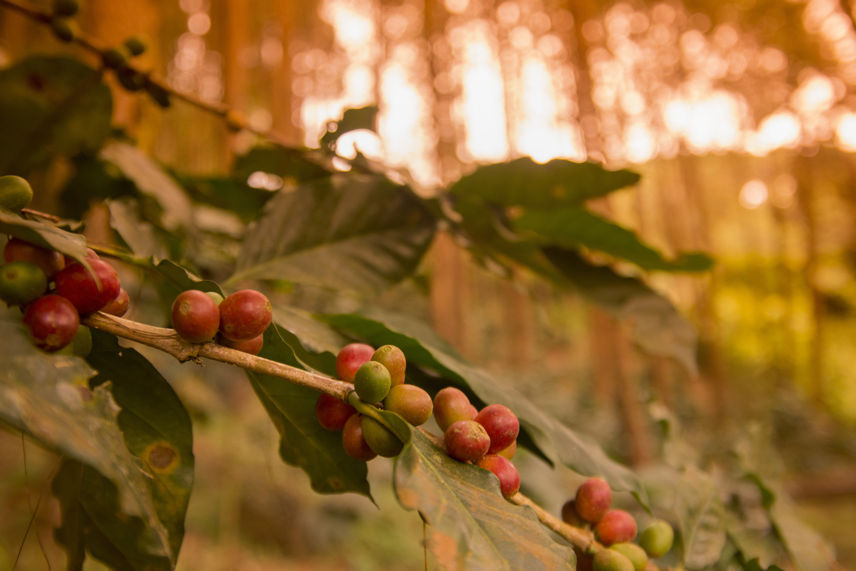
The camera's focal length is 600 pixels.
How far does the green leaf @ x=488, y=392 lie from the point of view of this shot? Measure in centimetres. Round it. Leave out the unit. 18
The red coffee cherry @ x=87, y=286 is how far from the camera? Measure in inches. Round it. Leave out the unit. 5
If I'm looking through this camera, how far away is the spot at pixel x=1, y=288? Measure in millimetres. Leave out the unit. 122
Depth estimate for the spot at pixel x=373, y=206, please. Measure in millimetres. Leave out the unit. 247
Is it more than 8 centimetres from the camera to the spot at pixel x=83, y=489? Yes
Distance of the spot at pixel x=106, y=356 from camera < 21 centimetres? Yes
